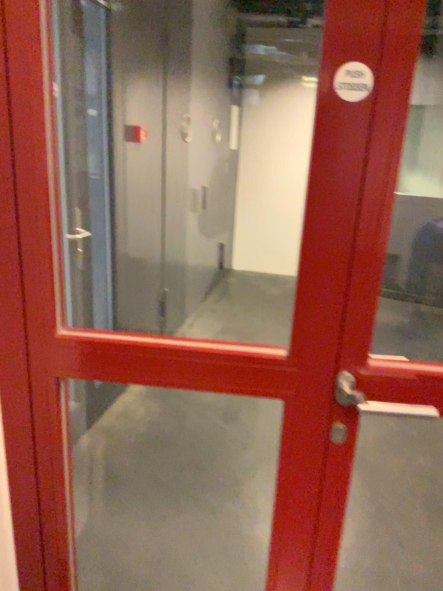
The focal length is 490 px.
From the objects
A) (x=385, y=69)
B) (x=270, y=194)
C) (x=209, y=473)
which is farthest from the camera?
(x=209, y=473)

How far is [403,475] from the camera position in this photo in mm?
2359

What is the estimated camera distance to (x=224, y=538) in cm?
193

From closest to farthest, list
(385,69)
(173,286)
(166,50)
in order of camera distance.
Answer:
1. (385,69)
2. (166,50)
3. (173,286)

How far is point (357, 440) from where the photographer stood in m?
2.64

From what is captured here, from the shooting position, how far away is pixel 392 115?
78 centimetres

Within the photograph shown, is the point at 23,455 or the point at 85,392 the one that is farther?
the point at 85,392

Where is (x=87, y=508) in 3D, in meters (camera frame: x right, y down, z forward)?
(-0.56, 0.91, 2.05)

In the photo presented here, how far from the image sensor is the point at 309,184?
87 cm

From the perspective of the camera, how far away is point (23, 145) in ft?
2.95

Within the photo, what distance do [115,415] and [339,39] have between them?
2.31m

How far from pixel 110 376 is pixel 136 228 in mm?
1980

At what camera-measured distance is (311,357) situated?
0.95 meters

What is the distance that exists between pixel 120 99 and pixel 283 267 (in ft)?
4.41

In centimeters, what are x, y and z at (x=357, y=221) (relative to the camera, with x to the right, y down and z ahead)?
(24, -12, 85)

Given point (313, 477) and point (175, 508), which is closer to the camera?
point (313, 477)

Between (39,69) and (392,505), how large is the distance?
2143 mm

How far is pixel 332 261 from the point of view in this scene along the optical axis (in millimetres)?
885

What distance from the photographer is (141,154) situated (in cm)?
276

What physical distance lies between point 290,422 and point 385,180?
514 mm

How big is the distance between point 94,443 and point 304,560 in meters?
1.60

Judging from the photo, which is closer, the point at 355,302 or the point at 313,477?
the point at 355,302

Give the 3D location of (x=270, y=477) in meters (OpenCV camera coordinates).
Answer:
(0.23, 0.87, 2.27)
